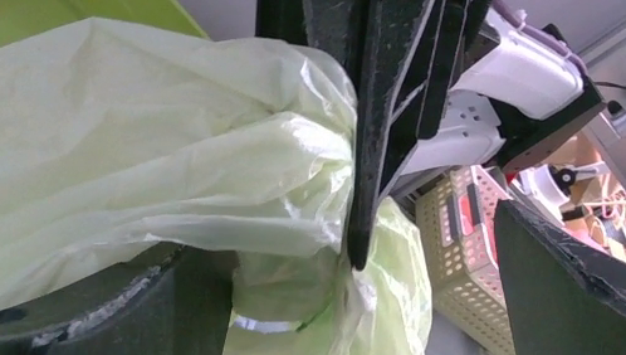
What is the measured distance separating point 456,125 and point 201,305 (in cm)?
39.3

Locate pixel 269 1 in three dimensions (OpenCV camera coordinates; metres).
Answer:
(-0.014, -0.058, 0.179)

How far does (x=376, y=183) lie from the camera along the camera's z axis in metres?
0.13

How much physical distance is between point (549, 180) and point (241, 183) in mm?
1314

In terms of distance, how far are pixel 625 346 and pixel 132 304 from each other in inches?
2.83

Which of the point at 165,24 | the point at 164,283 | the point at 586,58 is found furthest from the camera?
the point at 586,58

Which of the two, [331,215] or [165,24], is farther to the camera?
[165,24]

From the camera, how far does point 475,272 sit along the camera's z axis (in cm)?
67.0

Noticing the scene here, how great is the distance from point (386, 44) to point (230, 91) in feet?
0.14

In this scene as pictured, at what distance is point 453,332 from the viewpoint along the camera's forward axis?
749 millimetres

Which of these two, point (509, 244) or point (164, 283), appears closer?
point (164, 283)

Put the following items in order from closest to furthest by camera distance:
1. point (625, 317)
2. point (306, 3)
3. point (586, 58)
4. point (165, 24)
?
point (625, 317), point (306, 3), point (165, 24), point (586, 58)

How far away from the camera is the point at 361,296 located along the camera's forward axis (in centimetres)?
13.8

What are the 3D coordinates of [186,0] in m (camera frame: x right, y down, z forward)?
(-0.160, -0.227, 0.703)

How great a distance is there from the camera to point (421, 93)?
0.18 m

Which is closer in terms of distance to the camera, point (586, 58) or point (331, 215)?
point (331, 215)

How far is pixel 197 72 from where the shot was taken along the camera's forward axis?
0.14 m

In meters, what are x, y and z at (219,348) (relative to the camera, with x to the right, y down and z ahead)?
(-0.021, 0.039, 0.131)

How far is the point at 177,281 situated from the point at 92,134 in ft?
0.18

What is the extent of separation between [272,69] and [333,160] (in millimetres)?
28

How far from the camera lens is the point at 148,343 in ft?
0.30

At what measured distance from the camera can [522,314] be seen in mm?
120

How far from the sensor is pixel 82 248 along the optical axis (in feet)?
0.38
